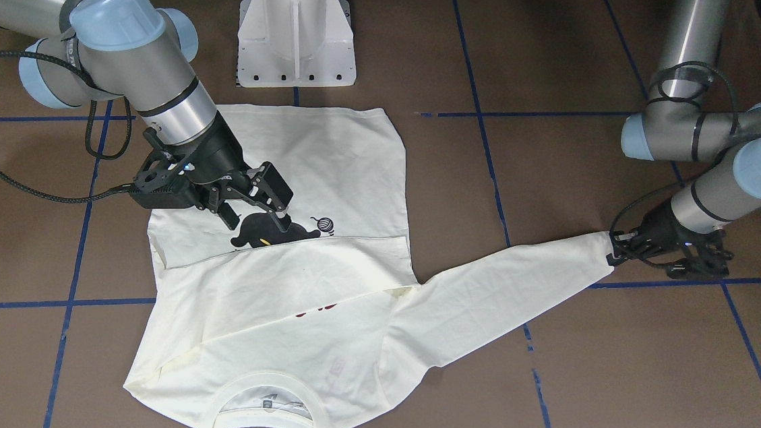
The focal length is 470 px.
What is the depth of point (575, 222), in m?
0.923
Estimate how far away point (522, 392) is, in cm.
77.9
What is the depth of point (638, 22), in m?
1.179
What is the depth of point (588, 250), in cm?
88.3
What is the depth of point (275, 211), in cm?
58.9
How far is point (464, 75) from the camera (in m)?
1.070
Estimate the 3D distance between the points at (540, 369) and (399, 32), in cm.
81.2
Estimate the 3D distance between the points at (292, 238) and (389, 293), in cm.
20.7
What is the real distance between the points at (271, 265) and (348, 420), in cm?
29.8
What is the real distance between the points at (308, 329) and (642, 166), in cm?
78.9
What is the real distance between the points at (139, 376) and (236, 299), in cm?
19.6
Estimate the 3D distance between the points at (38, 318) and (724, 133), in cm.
111.7
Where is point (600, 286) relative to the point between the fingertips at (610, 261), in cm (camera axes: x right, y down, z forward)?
-2.0, 4.5, -0.1
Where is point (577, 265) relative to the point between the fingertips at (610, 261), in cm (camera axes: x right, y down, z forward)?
-5.6, 0.8, 1.0
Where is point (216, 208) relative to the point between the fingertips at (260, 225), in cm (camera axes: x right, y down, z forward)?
-5.8, -2.3, -1.7
